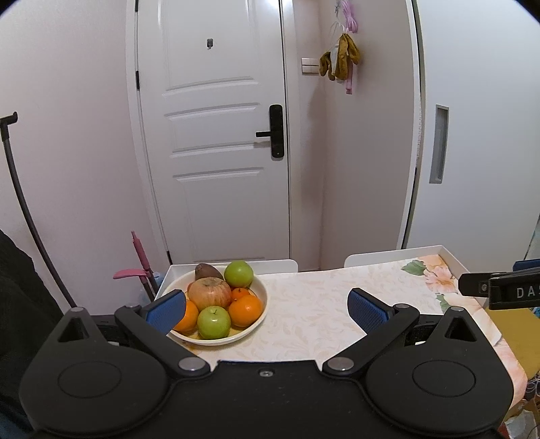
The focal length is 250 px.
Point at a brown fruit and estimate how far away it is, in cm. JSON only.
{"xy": [203, 270], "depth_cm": 45.6}
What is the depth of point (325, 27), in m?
0.818
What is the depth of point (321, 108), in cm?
113.3
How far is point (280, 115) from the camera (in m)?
1.138
